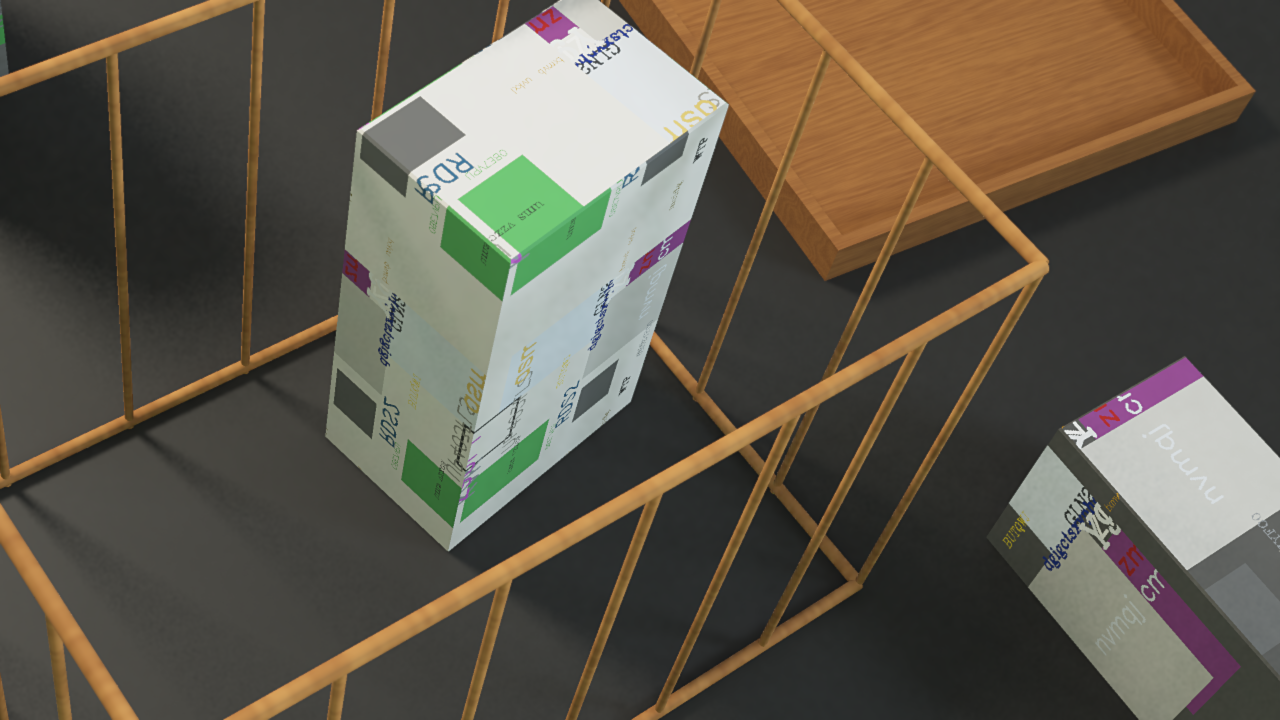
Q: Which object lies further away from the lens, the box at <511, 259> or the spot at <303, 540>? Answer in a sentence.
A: Of the box at <511, 259> and the spot at <303, 540>, the camera is farther from the spot at <303, 540>.
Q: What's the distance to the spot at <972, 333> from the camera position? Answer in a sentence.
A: In this image, the depth of the spot at <972, 333> is roughly 76.4 centimetres.
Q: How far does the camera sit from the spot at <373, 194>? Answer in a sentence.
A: The spot at <373, 194> has a depth from the camera of 56.5 centimetres.
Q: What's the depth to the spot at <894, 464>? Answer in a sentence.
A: In this image, the depth of the spot at <894, 464> is roughly 72.1 centimetres.
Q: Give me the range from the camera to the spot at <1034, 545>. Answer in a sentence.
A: The estimated depth of the spot at <1034, 545> from the camera is 68.7 centimetres.
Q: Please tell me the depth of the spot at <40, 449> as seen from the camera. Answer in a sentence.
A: The depth at the spot at <40, 449> is 65.9 centimetres.
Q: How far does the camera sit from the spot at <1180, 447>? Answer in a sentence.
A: The spot at <1180, 447> lies at roughly 65.5 centimetres from the camera.
